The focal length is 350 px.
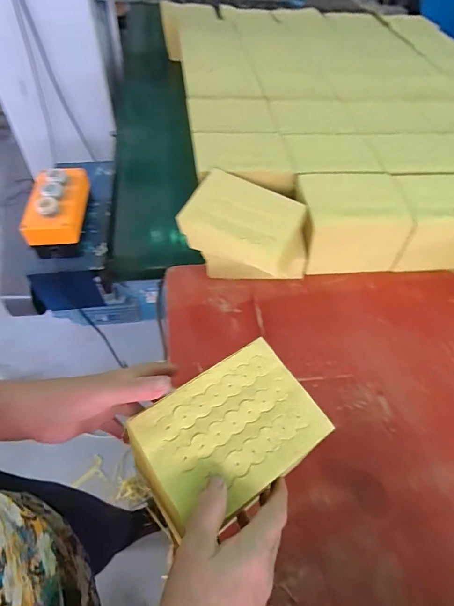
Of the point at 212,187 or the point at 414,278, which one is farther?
the point at 414,278

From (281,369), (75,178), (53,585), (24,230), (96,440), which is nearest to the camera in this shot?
(53,585)

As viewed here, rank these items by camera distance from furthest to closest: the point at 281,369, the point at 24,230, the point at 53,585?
the point at 24,230
the point at 281,369
the point at 53,585

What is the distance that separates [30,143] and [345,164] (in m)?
1.093

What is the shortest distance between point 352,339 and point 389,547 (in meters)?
0.264

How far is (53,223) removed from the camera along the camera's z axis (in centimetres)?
52.1

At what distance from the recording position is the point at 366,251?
584 mm

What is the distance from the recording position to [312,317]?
1.824 ft

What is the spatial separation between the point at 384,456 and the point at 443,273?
0.372 meters

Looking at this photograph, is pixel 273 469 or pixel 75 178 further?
pixel 75 178

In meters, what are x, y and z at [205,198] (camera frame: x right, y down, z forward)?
(-0.032, -0.156, 0.523)

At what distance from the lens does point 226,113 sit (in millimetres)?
712

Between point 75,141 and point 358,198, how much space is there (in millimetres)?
1014

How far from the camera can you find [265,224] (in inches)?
20.42

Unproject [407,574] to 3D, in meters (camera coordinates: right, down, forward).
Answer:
(0.188, 0.283, 0.366)

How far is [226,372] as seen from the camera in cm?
36.0

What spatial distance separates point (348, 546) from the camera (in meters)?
0.377

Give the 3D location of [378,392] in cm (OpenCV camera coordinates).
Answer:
(21.2, 12.5, 48.9)

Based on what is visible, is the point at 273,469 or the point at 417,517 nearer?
the point at 273,469

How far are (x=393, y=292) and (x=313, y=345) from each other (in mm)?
190

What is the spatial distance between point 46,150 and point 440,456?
4.547 feet

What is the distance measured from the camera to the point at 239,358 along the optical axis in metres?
0.367

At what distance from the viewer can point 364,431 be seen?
0.453 meters
